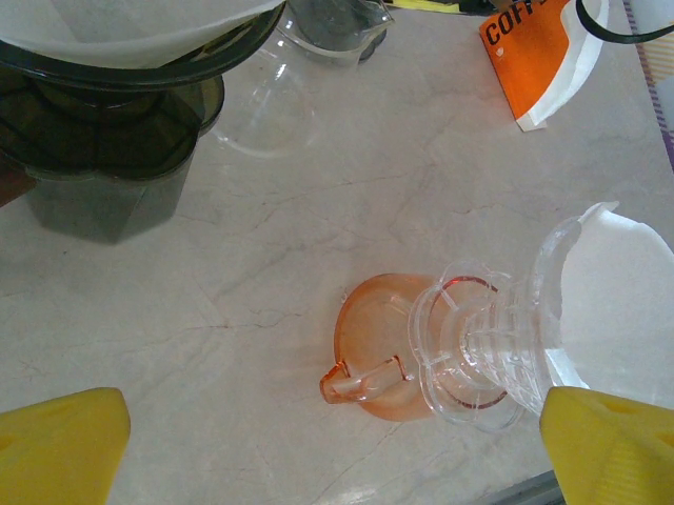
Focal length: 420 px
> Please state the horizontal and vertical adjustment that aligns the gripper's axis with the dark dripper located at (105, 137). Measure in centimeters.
left: 8.7 centimeters, up: 4.4 centimeters
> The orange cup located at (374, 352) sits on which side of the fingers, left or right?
right
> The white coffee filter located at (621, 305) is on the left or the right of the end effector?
right
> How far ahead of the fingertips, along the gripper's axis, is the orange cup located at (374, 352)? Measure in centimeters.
approximately 16.6 centimeters
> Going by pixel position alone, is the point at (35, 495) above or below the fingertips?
below
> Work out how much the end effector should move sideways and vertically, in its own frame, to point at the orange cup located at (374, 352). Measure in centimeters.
right: 3.1 centimeters, down: 12.0 centimeters
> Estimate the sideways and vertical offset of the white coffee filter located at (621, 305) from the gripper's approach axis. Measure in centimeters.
right: 13.6 centimeters, down: 3.4 centimeters
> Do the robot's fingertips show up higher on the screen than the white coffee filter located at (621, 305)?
no
